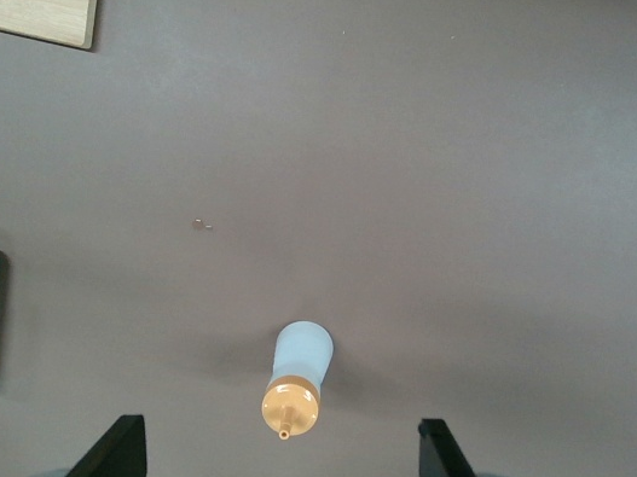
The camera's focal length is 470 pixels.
- How far away does the spot at (281,473) sit from the point where this was shot?
- Roughly 61.4cm.
- How far away does the sauce bottle at (296,377) sit from the point where this was shot?
- Roughly 44.2cm.
- How far away does the spot at (139,460) sit from the point where this was shot?
- Roughly 14.3cm.
